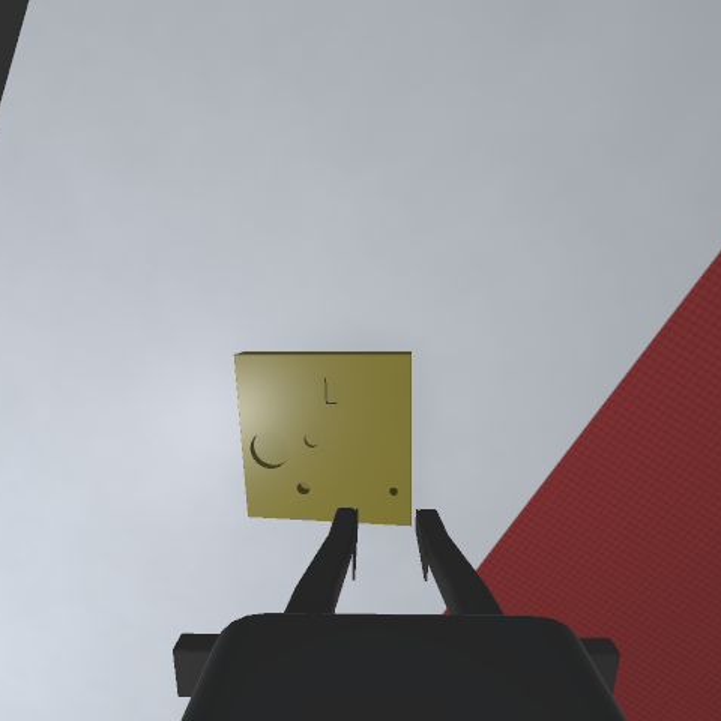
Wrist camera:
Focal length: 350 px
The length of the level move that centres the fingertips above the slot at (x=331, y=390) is 6.5cm.
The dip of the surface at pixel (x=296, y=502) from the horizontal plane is 1°.
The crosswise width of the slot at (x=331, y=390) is 0.9cm.
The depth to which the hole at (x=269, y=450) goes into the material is 0.7cm.
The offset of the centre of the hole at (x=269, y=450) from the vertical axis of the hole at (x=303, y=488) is 4.1cm.
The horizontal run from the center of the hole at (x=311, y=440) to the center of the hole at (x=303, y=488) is 4.2cm.
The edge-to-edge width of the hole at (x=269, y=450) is 3.2cm.
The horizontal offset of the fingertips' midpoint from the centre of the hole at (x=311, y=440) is 6.6cm.
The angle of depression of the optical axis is 77°.
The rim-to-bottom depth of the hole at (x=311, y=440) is 0.4cm.
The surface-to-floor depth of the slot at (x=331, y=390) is 0.4cm.
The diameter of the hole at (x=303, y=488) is 1.1cm.
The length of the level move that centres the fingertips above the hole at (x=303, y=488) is 8.4cm.
